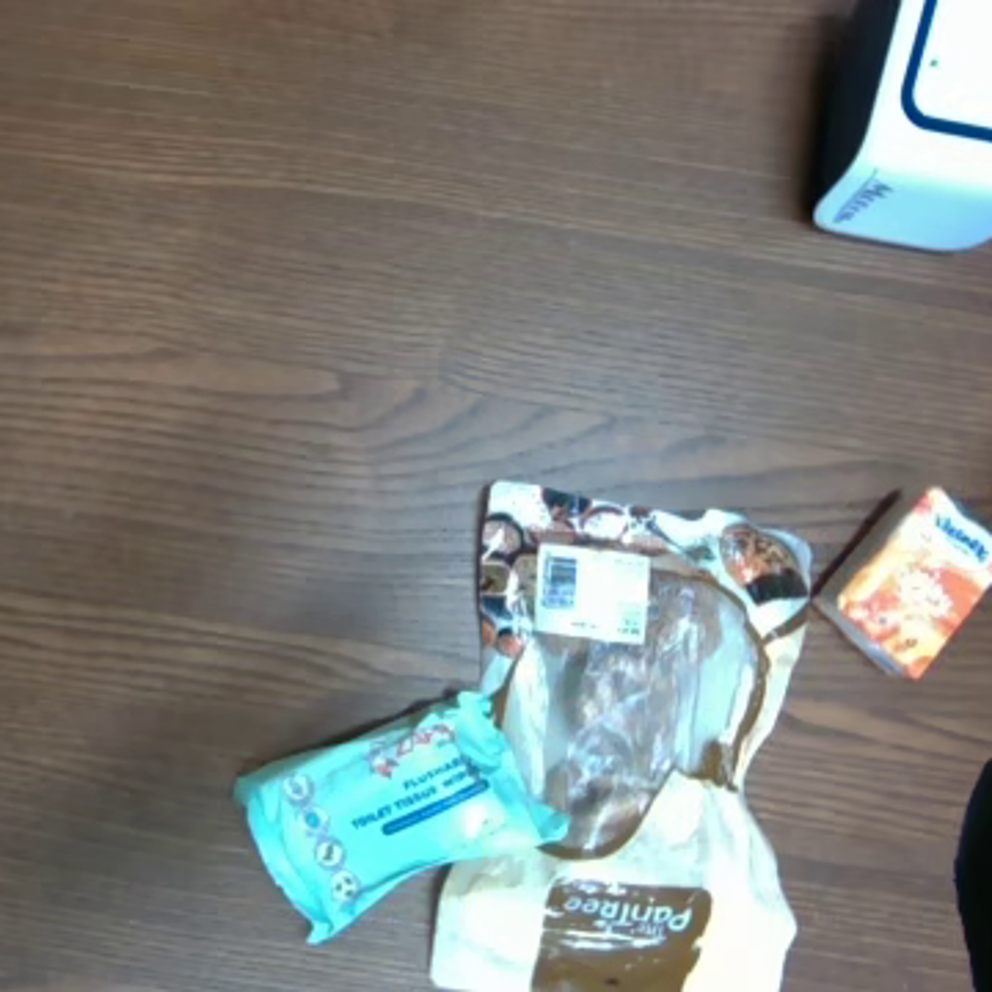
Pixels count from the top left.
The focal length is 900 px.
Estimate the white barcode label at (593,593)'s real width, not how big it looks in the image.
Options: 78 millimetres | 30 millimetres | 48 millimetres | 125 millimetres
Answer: 48 millimetres
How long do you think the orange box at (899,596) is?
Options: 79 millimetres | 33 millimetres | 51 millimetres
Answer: 79 millimetres
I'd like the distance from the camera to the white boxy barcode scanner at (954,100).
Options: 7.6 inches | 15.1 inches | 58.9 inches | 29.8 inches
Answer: 15.1 inches
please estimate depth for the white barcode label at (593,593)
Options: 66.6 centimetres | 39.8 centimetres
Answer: 39.8 centimetres
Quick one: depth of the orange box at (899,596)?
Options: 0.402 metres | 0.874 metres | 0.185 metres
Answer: 0.402 metres
